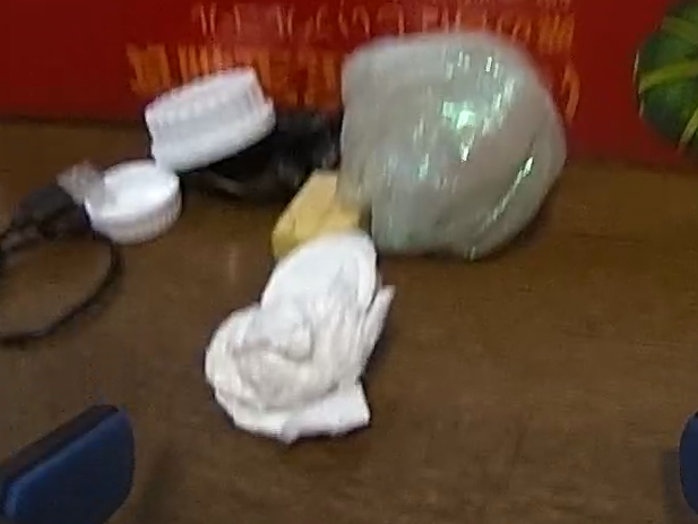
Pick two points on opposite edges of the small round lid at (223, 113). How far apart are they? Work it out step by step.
True size ~ 4.0 cm
Endpoints: (151, 144), (266, 95)
Apparent size = sqrt((266 - 151)**2 + (144 - 95)**2) = 125 px
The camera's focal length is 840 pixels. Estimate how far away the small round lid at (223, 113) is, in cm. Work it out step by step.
Distance = focal length * true size / apparent size = 840 * 4.0 / 125 = 26.9 cm
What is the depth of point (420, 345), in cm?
20.9
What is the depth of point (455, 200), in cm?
21.2
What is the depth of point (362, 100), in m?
0.221
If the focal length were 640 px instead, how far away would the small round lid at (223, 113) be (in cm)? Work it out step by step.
Distance = focal length * true size / apparent size = 640 * 4.0 / 125 = 20.5 cm
